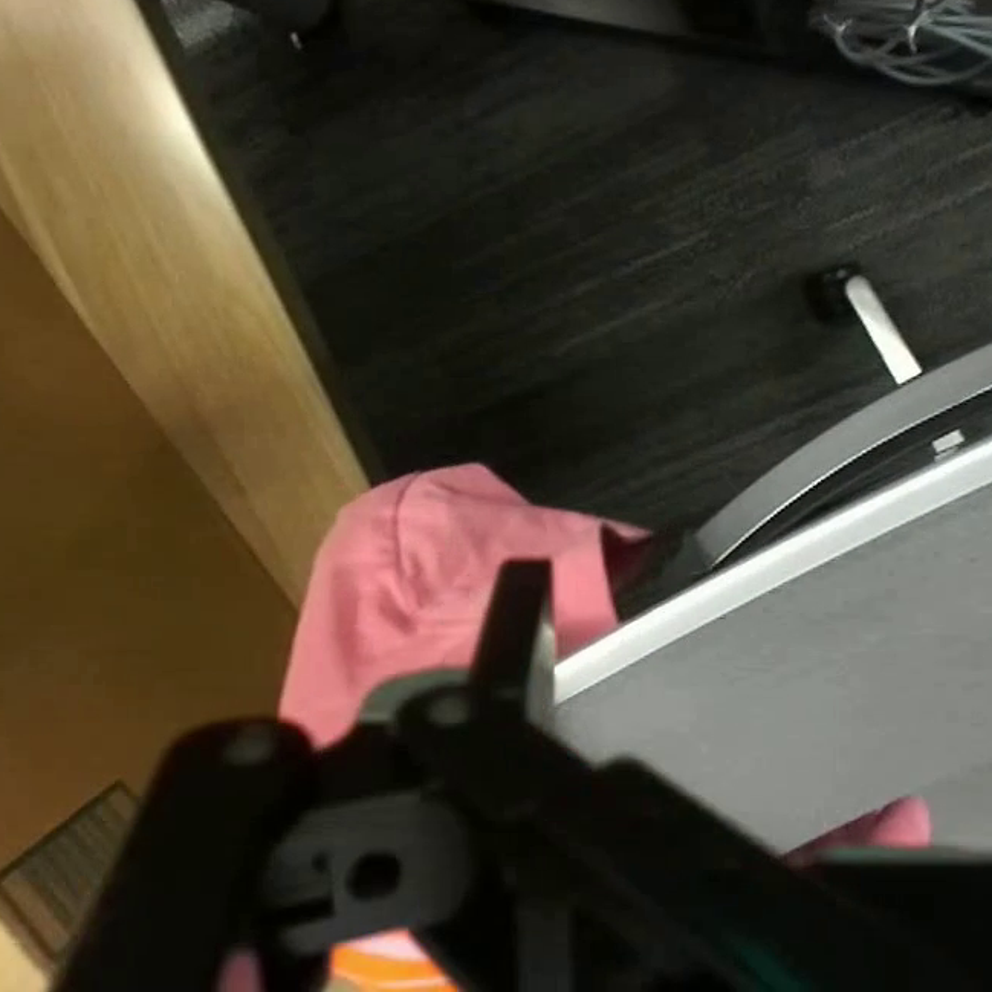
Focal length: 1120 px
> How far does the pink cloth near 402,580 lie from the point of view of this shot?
0.337 meters
